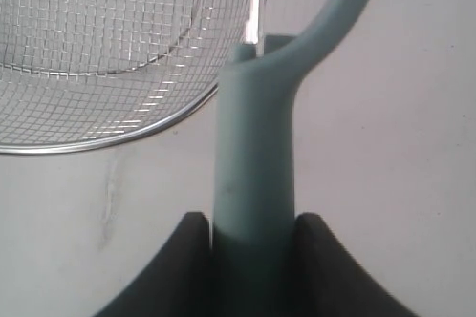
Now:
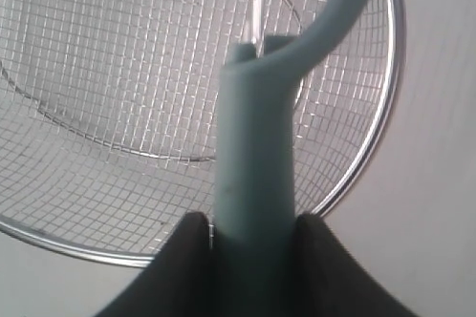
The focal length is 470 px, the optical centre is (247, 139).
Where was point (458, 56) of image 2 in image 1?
out of view
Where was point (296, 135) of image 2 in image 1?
[196, 39]
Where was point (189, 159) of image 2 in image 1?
[107, 72]
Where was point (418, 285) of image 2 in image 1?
[300, 143]
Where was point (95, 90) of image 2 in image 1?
[8, 20]
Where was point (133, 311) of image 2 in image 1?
on the gripper
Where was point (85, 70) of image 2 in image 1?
out of view
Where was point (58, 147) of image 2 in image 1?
out of view
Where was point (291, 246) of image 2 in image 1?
on the gripper
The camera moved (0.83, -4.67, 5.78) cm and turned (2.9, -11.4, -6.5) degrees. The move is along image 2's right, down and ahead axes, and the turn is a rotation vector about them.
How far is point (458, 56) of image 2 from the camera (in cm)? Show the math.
In image 1: out of view, so can't triangulate
Depth ≈ 22.4 cm
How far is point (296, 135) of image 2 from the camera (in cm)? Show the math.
In image 1: (196, 39)
Lens distortion: small
Without the rotation = (196, 39) rotated by (-2.9, 11.4, 6.5) degrees = (300, 64)
Disparity in y = 64 - 135 = -71 px
Pixels from centre = 64 - 139 = -75 px
Depth = (focal length * move down - pixels from centre * move ahead) / disparity = (470 * (-4.67) - (-75) * 5.78) / (-71) = (-2194.9 - (-433.5)) / (-71) = -1761.4 / (-71) = 24.8 cm
